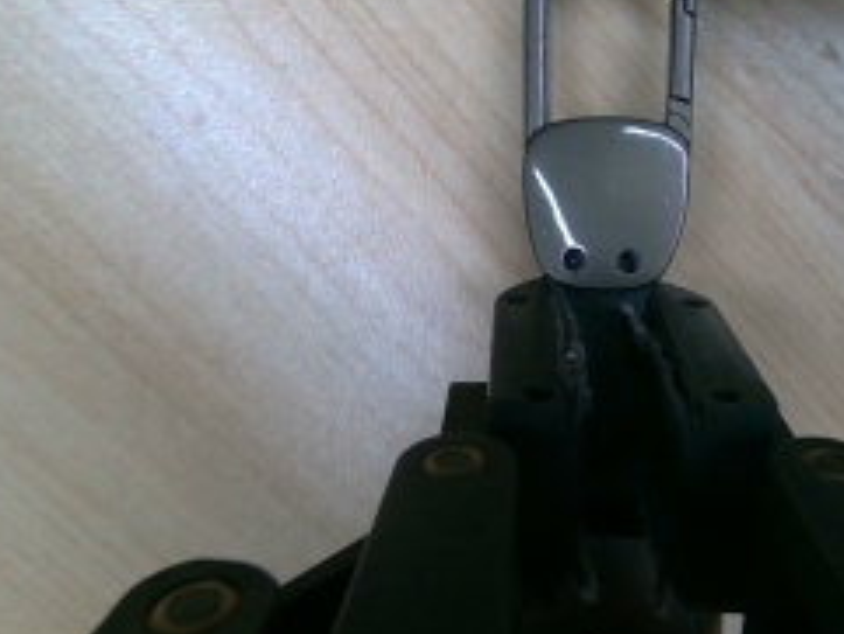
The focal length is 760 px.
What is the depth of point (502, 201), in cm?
10.8
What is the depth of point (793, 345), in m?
0.112
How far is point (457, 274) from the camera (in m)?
0.111
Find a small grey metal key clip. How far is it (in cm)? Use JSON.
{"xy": [604, 162], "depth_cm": 7.8}
